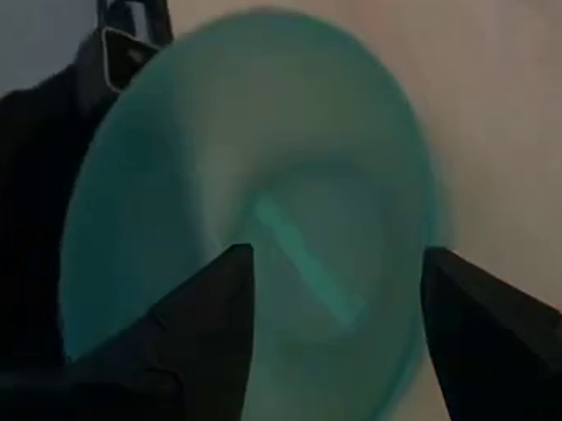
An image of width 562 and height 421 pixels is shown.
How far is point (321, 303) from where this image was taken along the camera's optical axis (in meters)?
0.229

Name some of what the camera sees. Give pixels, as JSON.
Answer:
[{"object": "teal bowl", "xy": [261, 238]}]

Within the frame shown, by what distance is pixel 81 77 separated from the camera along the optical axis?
284 millimetres

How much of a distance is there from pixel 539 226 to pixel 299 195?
0.102 meters

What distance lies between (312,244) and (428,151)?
6.5 centimetres

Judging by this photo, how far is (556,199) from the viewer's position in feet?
0.601

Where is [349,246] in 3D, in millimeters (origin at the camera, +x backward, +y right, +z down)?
(-227, 29, 15)

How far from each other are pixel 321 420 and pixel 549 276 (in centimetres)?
9.9

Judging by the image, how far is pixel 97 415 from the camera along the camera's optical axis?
41 millimetres

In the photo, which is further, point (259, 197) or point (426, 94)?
point (259, 197)

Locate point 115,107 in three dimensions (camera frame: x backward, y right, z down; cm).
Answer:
(-24.1, -7.5, -4.7)

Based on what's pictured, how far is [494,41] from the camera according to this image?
0.205 meters

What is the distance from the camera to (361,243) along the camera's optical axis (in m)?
0.224

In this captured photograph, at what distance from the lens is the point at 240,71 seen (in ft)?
0.762

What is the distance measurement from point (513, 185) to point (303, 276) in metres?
0.094

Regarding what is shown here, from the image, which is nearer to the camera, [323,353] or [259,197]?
[323,353]

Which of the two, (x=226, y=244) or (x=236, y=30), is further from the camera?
(x=226, y=244)

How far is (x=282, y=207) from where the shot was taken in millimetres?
249
